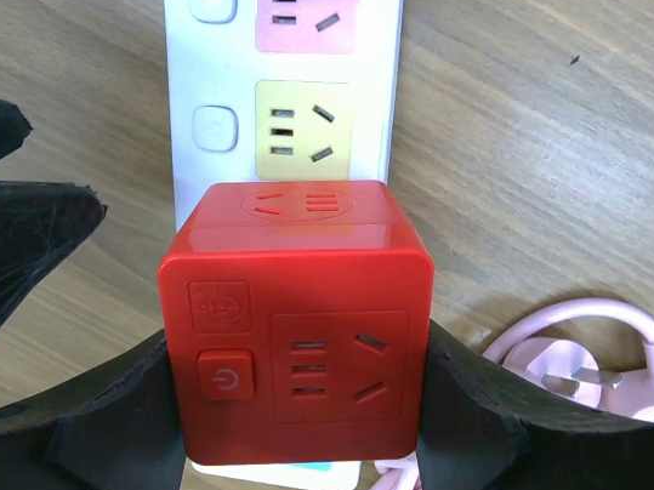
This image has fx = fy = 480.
<question>If you stood opposite the camera facing the lens, which side is the white power strip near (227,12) on, right or left?</question>
<answer>right</answer>
<question>Suppose both were swapped for identical balls at the same spots. Which ball would appear tinier, the white power strip or the red cube plug?</question>
<answer>the white power strip</answer>
<question>From the camera's own point of view, is the white power strip toward its left or right?</question>
<answer>left</answer>
<question>Compared with the red cube plug, does the white power strip have more room between it and the photo's bottom edge?</question>
<answer>yes</answer>
